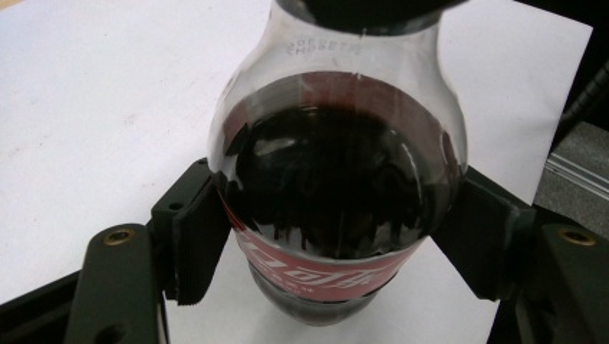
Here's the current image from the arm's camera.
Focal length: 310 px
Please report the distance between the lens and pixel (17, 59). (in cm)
roughly 27.2cm

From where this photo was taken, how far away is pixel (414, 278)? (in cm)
roughly 18.7cm

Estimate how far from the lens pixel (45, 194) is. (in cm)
roughly 20.4cm

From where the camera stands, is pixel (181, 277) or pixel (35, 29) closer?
pixel (181, 277)

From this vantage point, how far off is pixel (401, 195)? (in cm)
roughly 6.9cm

